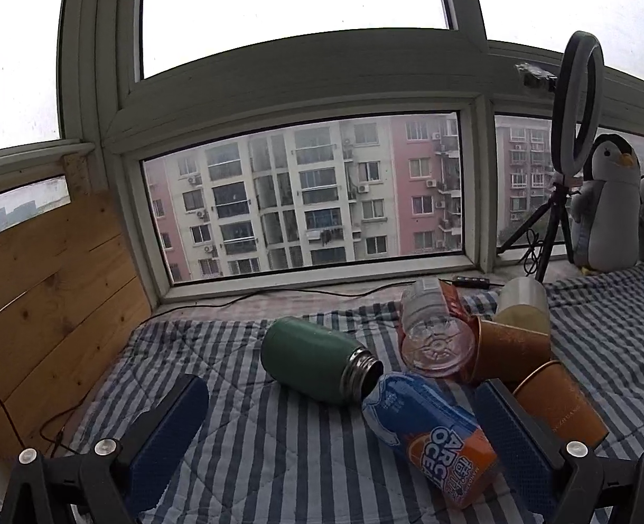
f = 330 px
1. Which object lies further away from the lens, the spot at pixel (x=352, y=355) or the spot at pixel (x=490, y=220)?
the spot at pixel (x=490, y=220)
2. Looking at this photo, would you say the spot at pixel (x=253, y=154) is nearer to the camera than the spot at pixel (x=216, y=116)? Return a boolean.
false
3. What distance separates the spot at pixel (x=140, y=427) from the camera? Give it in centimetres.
7.1 cm
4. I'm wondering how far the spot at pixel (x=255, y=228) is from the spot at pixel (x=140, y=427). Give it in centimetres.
59.7 cm
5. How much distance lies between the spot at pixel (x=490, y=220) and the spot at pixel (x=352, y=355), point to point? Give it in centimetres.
41.9 cm
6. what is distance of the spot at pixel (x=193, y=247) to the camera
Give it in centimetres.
67.0 cm
